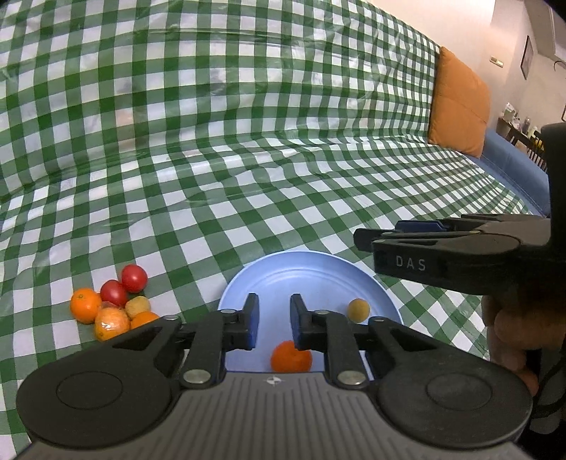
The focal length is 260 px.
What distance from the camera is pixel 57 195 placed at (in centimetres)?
33.6

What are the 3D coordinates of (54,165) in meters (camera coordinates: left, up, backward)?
(0.403, 0.128, -0.339)

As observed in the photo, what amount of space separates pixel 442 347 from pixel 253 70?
22.18 inches

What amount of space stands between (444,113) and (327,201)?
2.765 feet

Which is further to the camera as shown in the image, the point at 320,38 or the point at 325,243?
the point at 320,38

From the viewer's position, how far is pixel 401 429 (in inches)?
1.55

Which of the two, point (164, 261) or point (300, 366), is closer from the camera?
point (300, 366)

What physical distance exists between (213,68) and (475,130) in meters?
1.197

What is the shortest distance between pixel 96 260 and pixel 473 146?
1.448 m

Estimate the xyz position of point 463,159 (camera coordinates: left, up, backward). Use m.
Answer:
(-0.795, 0.323, -0.871)

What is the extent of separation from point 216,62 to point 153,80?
129mm

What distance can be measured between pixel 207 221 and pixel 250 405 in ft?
1.078

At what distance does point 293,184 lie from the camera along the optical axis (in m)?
0.460

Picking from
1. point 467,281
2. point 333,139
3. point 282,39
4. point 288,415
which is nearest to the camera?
point 288,415

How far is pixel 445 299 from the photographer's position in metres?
0.331

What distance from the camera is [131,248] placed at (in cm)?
30.3

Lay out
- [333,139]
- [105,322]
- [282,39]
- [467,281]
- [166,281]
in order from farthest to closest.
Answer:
[333,139] > [282,39] > [166,281] > [105,322] > [467,281]

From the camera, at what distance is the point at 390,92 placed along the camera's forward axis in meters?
0.687

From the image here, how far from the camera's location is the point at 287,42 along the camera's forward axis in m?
0.468

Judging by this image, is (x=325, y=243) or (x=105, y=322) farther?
(x=325, y=243)

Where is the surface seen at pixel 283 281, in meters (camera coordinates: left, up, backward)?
(-0.009, -0.053, -0.307)

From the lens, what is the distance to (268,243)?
0.351 m

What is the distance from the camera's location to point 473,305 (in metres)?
0.327
